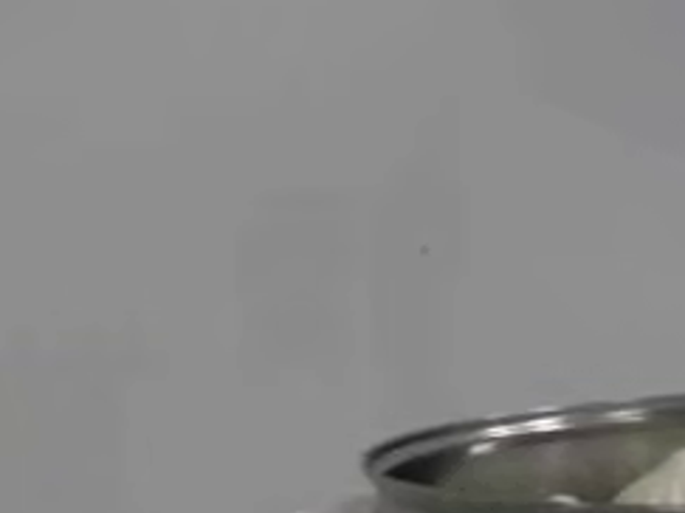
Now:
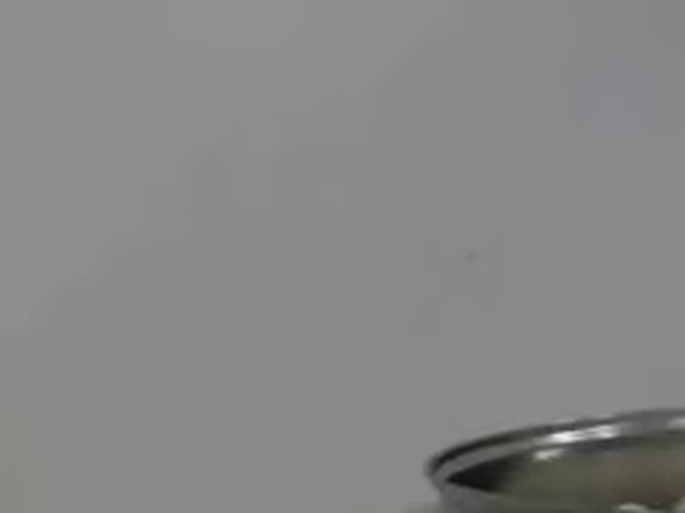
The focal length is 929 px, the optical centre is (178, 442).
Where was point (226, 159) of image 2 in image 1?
[184, 152]
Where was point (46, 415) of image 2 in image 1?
[4, 408]
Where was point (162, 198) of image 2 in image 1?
[119, 191]
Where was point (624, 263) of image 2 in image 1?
[575, 260]
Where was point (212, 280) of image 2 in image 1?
[170, 273]
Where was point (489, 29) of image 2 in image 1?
[444, 26]
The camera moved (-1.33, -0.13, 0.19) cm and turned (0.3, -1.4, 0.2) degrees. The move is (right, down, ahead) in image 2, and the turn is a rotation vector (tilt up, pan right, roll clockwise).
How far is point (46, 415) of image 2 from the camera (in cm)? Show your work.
In image 1: (4, 408)
Lens distortion: small
Corrected for the turn = (4, 408) rotated by (-0.3, 1.4, -0.2) degrees = (27, 414)
Shift in x = 27 - 46 = -19 px
Pixels from centre = 27 - 178 = -151 px
Depth = (focal length × move right - pixels from centre × move ahead) / shift = (929 × (-1.33) - (-151) × 0.19) / (-19) = (-1235.57 - (-28.69)) / (-19) = -1206.88 / (-19) = 63.5 cm
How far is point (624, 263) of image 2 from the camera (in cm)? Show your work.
In image 1: (575, 260)
Lens distortion: small
Corrected for the turn = (575, 260) rotated by (-0.3, 1.4, -0.2) degrees = (601, 262)
Shift in x = 601 - 624 = -23 px
Pixels from centre = 601 - 178 = 423 px
Depth = (focal length × move right - pixels from centre × move ahead) / shift = (929 × (-1.33) - 423 × 0.19) / (-23) = (-1235.57 - 80.37) / (-23) = -1315.94 / (-23) = 57.2 cm
